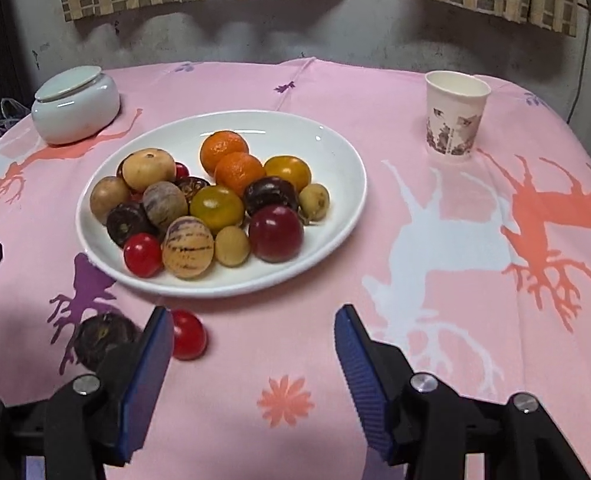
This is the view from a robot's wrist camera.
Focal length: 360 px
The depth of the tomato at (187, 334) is 21 cm.
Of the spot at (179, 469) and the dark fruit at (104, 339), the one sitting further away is the dark fruit at (104, 339).
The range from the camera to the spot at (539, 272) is 24 cm.
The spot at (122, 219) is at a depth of 26 cm.
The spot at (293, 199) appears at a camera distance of 27 cm.
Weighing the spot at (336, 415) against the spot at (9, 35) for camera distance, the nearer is the spot at (336, 415).
